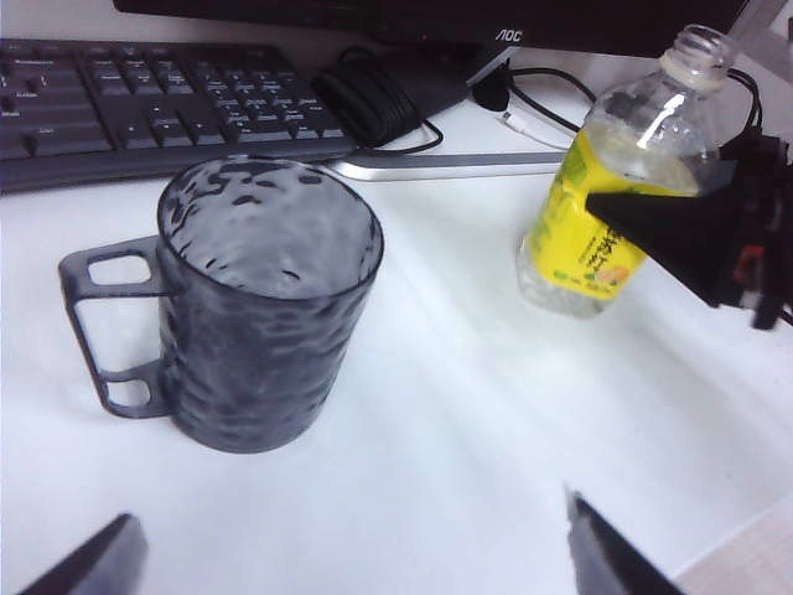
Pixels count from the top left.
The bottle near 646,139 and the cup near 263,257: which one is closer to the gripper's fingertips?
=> the cup
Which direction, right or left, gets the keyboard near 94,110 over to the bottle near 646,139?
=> right
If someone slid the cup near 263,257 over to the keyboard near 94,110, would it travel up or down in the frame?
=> up
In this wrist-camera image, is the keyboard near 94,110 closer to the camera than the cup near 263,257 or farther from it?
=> farther
